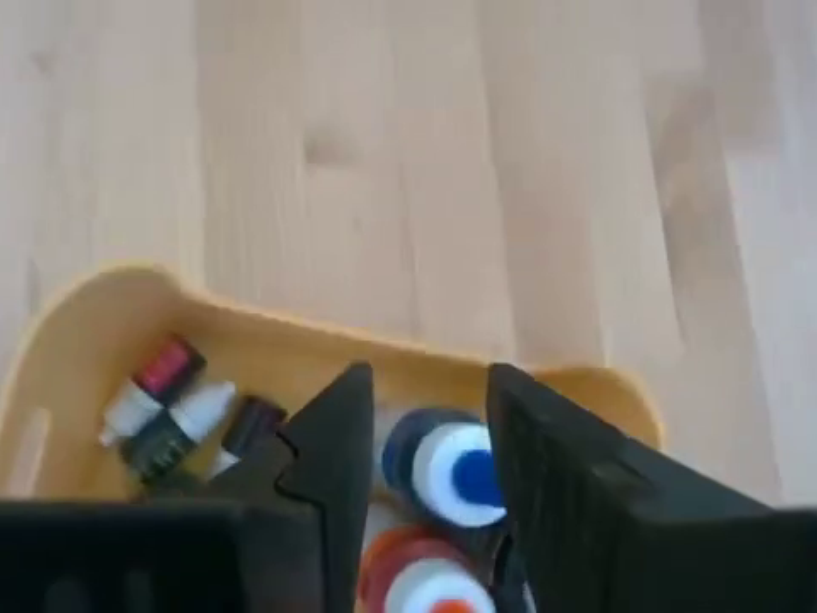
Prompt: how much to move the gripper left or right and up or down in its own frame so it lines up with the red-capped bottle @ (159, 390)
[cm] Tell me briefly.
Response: Go 9.0 cm left and 4.7 cm down.

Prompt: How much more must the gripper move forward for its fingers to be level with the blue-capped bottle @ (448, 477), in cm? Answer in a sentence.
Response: The gripper's remaining advance to be level with the blue-capped bottle @ (448, 477) is 3.9 cm.

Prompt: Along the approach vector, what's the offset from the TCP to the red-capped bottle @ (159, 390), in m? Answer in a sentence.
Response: Depth-wise, along the approach, the red-capped bottle @ (159, 390) lies in front of the fingers by 0.089 m.

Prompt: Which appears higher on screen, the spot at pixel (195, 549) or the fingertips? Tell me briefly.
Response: In the image, the fingertips appear higher than the spot at pixel (195, 549).

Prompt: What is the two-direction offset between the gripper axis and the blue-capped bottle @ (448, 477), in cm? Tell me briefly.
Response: Go 1.2 cm right and 4.8 cm down.

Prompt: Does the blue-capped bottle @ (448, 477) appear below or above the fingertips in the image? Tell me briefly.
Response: In the image, the blue-capped bottle @ (448, 477) is below the fingertips.

